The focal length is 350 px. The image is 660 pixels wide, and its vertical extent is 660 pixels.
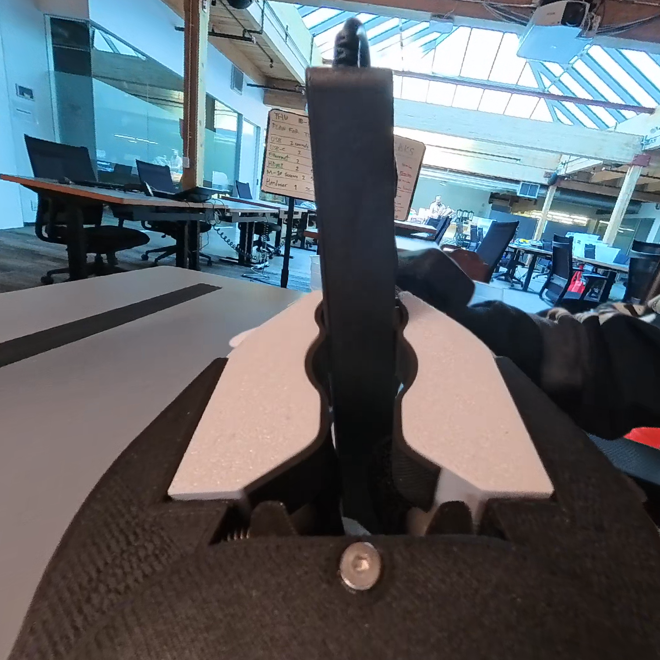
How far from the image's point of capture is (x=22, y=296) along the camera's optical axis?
52.8 centimetres

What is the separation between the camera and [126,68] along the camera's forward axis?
4.826m

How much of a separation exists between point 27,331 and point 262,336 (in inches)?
17.68

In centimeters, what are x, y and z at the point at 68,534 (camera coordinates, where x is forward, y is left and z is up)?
(6.2, 4.1, -3.3)

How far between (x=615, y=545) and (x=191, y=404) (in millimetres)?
84

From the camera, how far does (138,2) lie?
4.728 meters

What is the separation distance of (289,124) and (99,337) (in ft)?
4.324

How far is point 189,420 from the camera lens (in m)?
0.081

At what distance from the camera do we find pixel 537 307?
4338mm

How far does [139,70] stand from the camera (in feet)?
16.403

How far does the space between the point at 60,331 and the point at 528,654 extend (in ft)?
1.697

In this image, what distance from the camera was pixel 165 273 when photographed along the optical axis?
0.763 meters

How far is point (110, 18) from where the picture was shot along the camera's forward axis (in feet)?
14.557

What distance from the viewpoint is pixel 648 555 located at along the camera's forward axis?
0.050 meters

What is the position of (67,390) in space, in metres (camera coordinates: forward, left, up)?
(0.327, 0.221, -0.051)

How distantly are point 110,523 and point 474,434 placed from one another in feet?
0.220

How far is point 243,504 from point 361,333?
0.055 metres

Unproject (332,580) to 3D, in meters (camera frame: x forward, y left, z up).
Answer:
(0.049, -0.001, -0.034)
